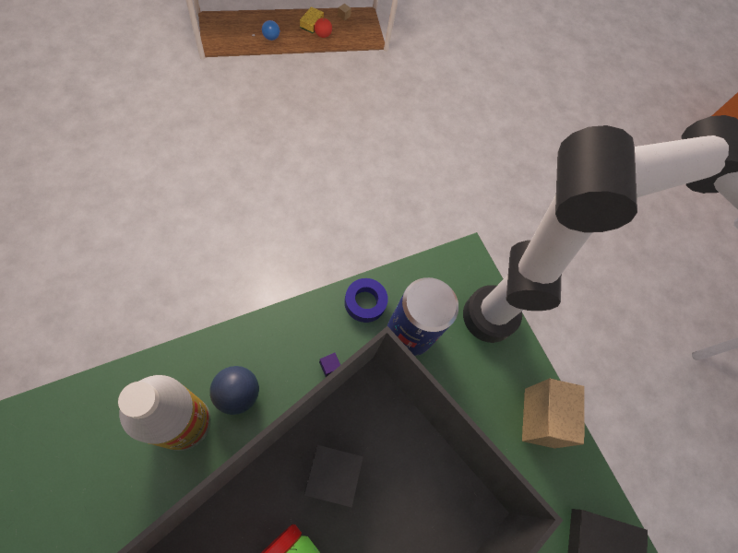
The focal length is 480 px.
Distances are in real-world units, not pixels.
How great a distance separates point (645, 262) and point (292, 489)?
60.75 inches

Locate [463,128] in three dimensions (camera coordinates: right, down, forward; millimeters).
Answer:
(352, -552, 1795)

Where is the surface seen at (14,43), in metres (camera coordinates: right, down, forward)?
(-1.245, -0.817, 1.691)

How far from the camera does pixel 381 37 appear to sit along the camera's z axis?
6.288 feet

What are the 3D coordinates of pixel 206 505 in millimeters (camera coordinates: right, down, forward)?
(-184, 260, 546)

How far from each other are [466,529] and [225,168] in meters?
1.358

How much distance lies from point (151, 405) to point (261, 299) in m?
1.031

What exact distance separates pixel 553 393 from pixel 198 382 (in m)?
0.433

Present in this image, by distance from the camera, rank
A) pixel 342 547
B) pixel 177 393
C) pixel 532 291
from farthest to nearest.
pixel 342 547, pixel 532 291, pixel 177 393

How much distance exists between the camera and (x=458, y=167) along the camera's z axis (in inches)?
67.79

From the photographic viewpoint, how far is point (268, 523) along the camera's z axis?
21.51 inches

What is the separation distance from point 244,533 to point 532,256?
43.7 centimetres

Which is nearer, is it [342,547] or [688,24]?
[342,547]

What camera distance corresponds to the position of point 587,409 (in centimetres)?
142.9

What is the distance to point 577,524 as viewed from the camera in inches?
22.54

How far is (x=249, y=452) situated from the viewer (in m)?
0.485

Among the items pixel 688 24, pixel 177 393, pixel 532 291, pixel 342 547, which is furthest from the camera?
pixel 688 24

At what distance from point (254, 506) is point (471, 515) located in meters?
0.257

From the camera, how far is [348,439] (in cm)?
59.3

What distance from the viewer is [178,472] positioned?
558mm

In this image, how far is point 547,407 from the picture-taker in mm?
572

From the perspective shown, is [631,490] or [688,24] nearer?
[631,490]
